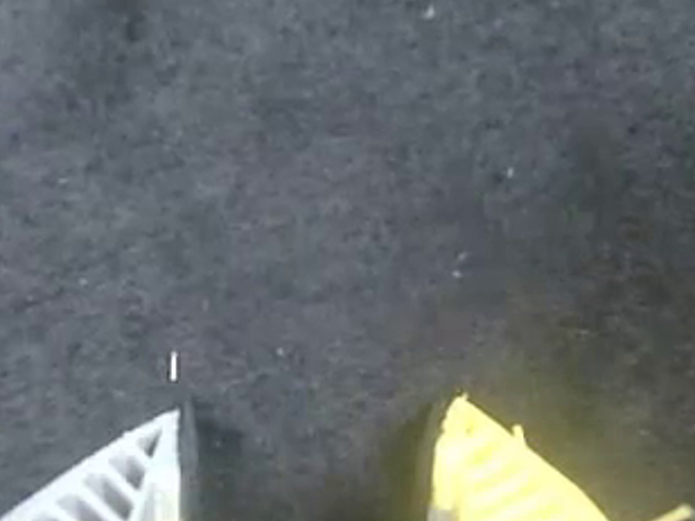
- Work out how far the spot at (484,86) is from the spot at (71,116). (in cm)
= 4.7
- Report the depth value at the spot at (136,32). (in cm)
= 11.2
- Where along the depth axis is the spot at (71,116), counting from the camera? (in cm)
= 11.2
